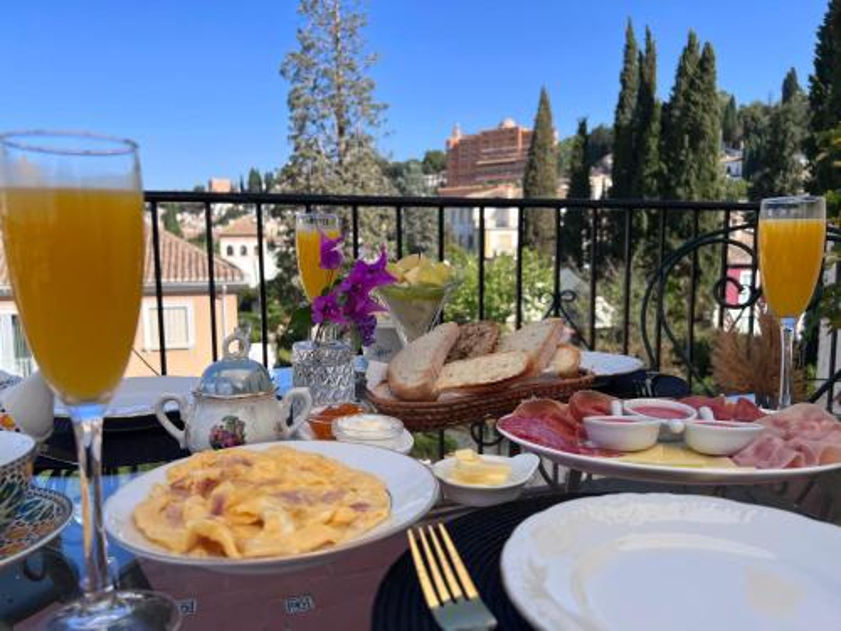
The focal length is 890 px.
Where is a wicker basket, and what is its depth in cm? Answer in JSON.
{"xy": [475, 402], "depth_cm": 92.3}
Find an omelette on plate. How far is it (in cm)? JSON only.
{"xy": [259, 505], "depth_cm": 62.1}
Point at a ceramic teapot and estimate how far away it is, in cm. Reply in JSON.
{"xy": [234, 404], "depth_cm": 81.1}
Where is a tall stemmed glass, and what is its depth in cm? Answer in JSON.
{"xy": [789, 266], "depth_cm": 100.0}
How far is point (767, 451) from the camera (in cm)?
73.6
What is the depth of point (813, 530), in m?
0.607
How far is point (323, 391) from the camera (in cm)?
99.6
